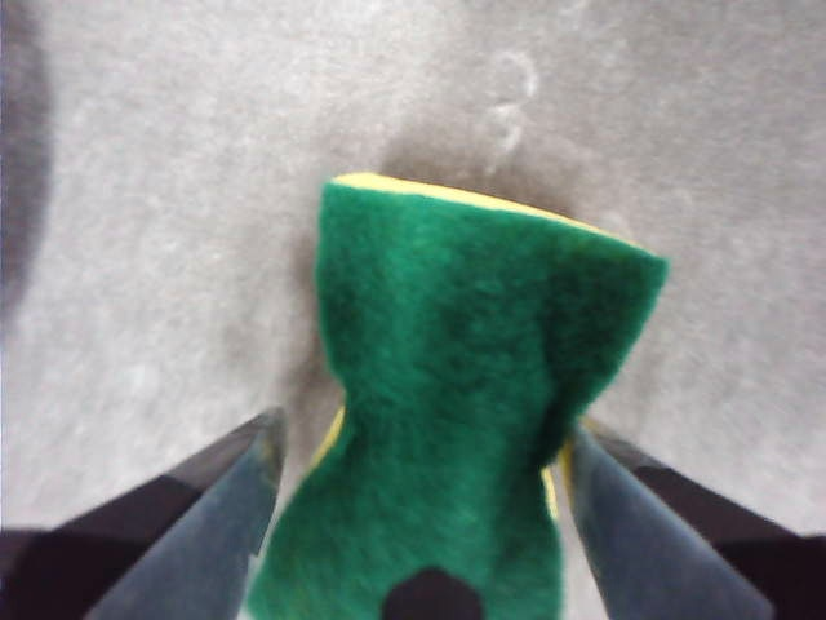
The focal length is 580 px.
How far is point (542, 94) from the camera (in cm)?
14.2
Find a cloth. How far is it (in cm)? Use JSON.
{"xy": [452, 428], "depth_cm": 11.3}
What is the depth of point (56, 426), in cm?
15.2
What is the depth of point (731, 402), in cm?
14.7
